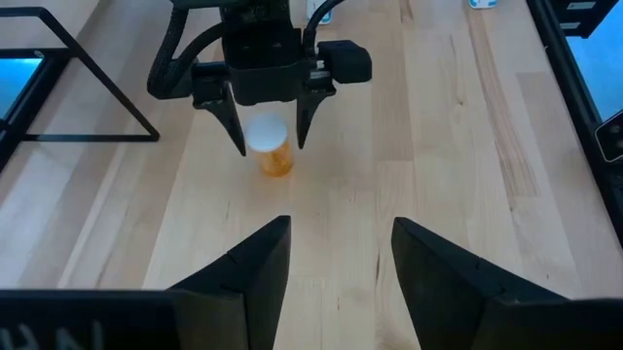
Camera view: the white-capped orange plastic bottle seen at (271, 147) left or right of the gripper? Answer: Left, no doubt.
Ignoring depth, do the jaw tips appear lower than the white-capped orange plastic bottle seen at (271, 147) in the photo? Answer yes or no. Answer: Yes.
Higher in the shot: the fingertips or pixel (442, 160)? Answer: In the shot, pixel (442, 160) appears higher than the fingertips.
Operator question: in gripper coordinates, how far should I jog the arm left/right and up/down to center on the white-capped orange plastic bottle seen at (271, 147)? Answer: The gripper should go 5.4 centimeters to the left and 2.3 centimeters down.
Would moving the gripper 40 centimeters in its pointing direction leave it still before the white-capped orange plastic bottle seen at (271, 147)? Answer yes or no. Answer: no
